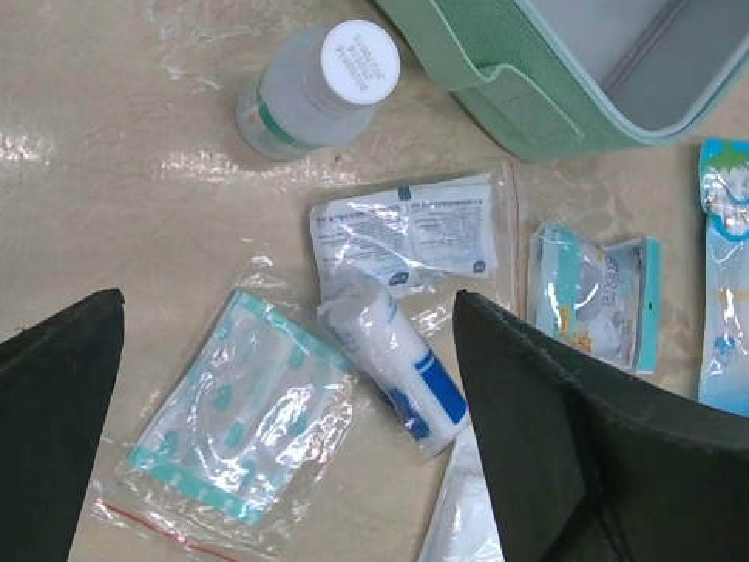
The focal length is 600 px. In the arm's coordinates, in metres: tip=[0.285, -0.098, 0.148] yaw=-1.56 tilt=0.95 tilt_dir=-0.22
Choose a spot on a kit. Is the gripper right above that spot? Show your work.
Kit: pixel (496, 74)
Where the gripper would land: (211, 274)
Error right in the image ~ 0.111 m
Error up in the image ~ 0.086 m
Image right, in the arm's axes = (cos(yaw), sin(yaw)) = (cos(-1.56), sin(-1.56)) = (0.011, -1.000)
Image up, in the arm's axes = (-sin(yaw), cos(yaw)) = (1.000, 0.011)
Move = error right * image right + error up * image up = 0.111 * (0.011, -1.000) + 0.086 * (1.000, 0.011) = (0.087, -0.110) m
New position = tip + move = (0.285, -0.098) + (0.087, -0.110) = (0.372, -0.208) m
Length of the move = sqrt(0.087**2 + (-0.110)**2) = 0.140 m
Lined up (within 0.02 m)? 0.140 >= 0.02, so no
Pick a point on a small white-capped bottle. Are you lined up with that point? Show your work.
Small white-capped bottle: pixel (318, 93)
Where the gripper would land: (211, 274)
Error right in the image ~ 0.023 m
Error up in the image ~ 0.064 m
Image right, in the arm's axes = (cos(yaw), sin(yaw)) = (cos(-1.56), sin(-1.56)) = (0.011, -1.000)
Image up, in the arm's axes = (-sin(yaw), cos(yaw)) = (1.000, 0.011)
Move = error right * image right + error up * image up = 0.023 * (0.011, -1.000) + 0.064 * (1.000, 0.011) = (0.064, -0.022) m
New position = tip + move = (0.285, -0.098) + (0.064, -0.022) = (0.349, -0.120) m
Length of the move = sqrt(0.064**2 + (-0.022)**2) = 0.068 m
Lined up (within 0.02 m)? 0.068 >= 0.02, so no
